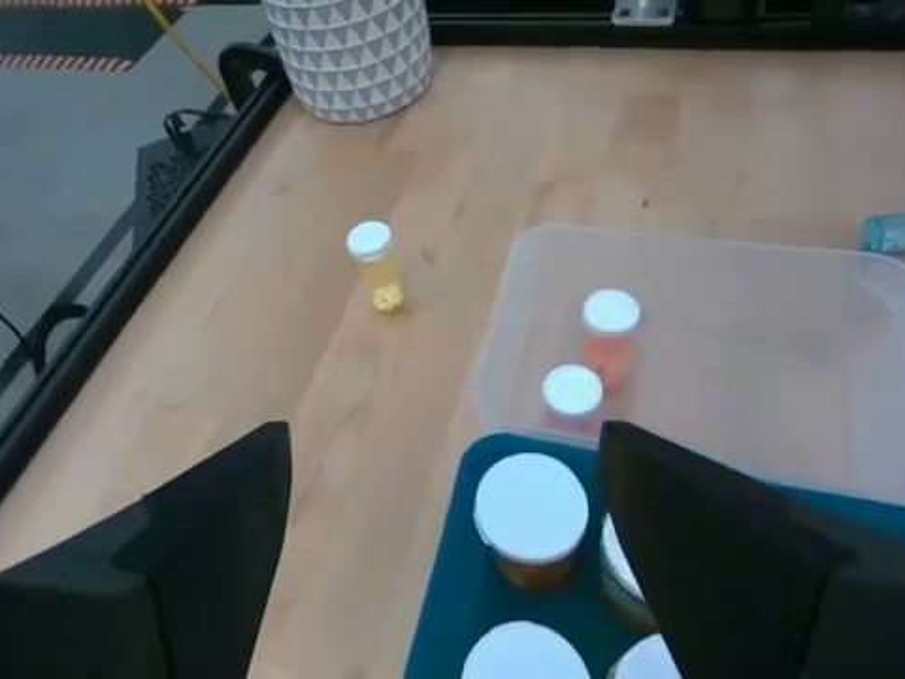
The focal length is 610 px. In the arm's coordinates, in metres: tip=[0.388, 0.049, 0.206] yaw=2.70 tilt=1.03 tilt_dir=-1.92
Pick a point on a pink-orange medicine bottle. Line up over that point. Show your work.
Pink-orange medicine bottle: at (611, 308)
Spot straight below the gripper: (489, 640)
Error right in the picture ≈ 0.074 m
Error up in the picture ≈ 0.146 m
Picture right, in the arm's axes = (cos(yaw), sin(yaw)) = (cos(2.70), sin(2.70)) = (-0.904, 0.427)
Picture up, in the arm's axes = (-sin(yaw), cos(yaw)) = (-0.427, -0.904)
Move = error right × picture right + error up × picture up = 0.074 × (-0.904, 0.427) + 0.146 × (-0.427, -0.904) = (-0.129, -0.100) m
Target = tip + move = (0.388, 0.049) + (-0.129, -0.100) = (0.259, -0.051) m
Distance to move = √((-0.129)² + (-0.100)²) = 0.163 m
Lined up before moving (within 0.02 m)? 0.163 ≥ 0.02, so no
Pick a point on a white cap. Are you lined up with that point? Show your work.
White cap: at (532, 502)
Spot straight below the gripper: (489, 640)
Error right in the picture ≈ 0.022 m
Error up in the picture ≈ 0.050 m
Picture right, in the arm's axes = (cos(yaw), sin(yaw)) = (cos(2.70), sin(2.70)) = (-0.904, 0.427)
Picture up, in the arm's axes = (-sin(yaw), cos(yaw)) = (-0.427, -0.904)
Move = error right × picture right + error up × picture up = 0.022 × (-0.904, 0.427) + 0.050 × (-0.427, -0.904) = (-0.041, -0.036) m
Target = tip + move = (0.388, 0.049) + (-0.041, -0.036) = (0.347, 0.013) m
Distance to move = √((-0.041)² + (-0.036)²) = 0.055 m
Lined up (within 0.02 m)? 0.055 ≥ 0.02, so no
